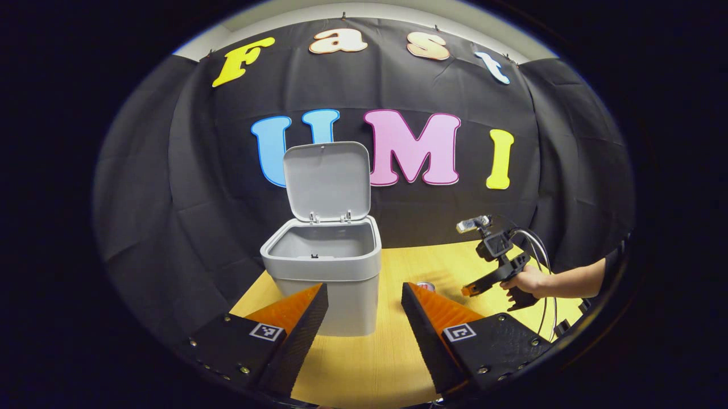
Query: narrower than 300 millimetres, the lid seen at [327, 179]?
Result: Yes
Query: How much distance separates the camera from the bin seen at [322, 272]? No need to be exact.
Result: ~250 millimetres
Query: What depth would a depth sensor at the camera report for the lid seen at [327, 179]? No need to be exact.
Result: ~400 millimetres
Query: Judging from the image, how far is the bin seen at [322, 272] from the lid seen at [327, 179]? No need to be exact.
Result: ~240 millimetres
